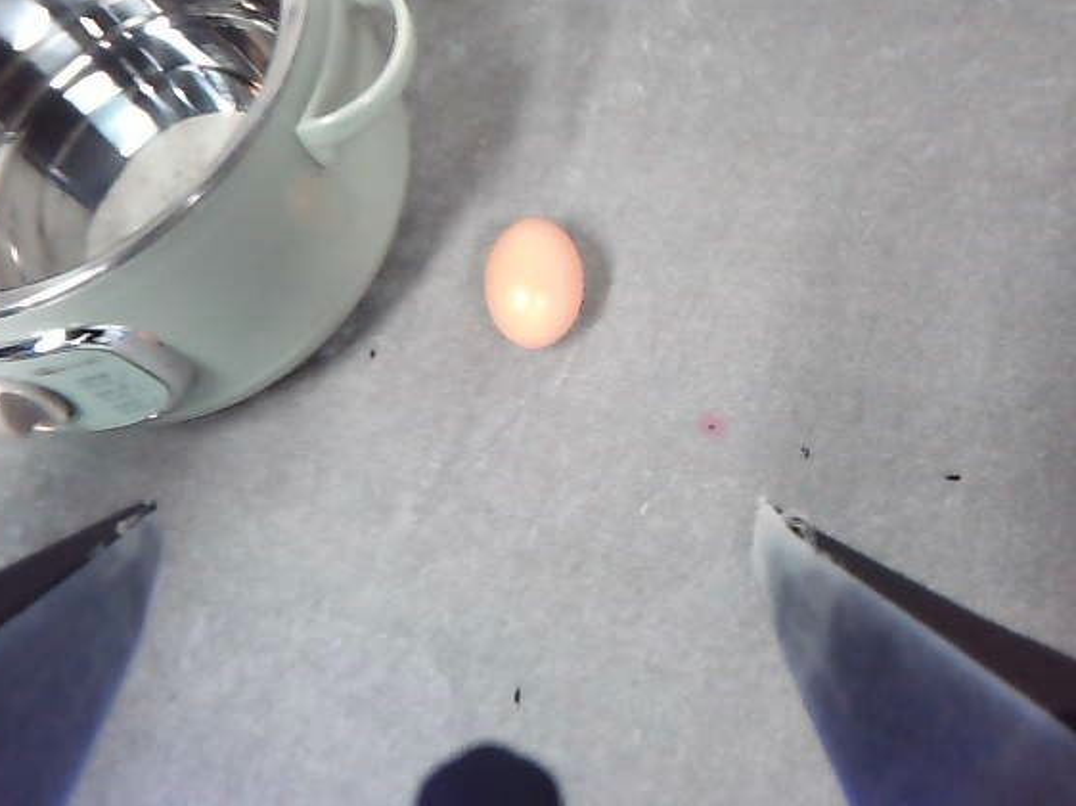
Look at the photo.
For my lab report, what is the width of the egg seen at 535,282?
Answer: About 4.2 cm.
Guess how far the egg seen at 535,282 is from the lens.
Answer: About 35.8 cm.
